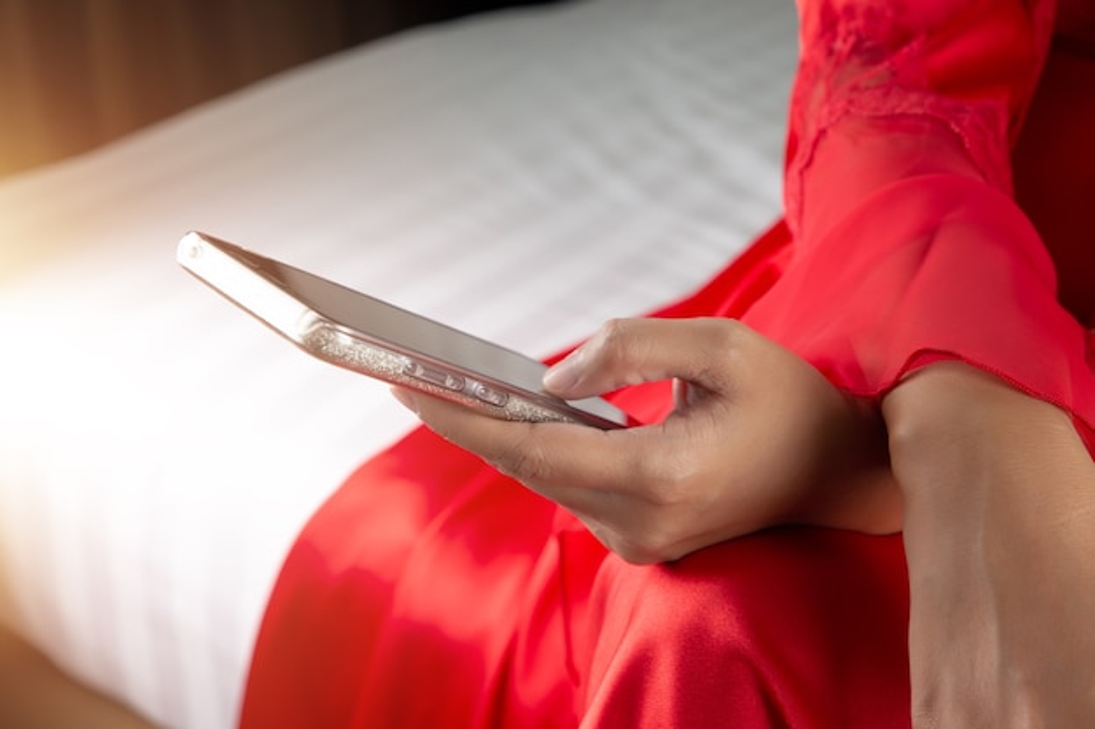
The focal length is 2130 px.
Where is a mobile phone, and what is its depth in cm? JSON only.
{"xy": [385, 338], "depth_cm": 62.3}
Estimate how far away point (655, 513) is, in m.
0.660
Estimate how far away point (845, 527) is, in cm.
70.7
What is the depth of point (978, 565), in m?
0.640
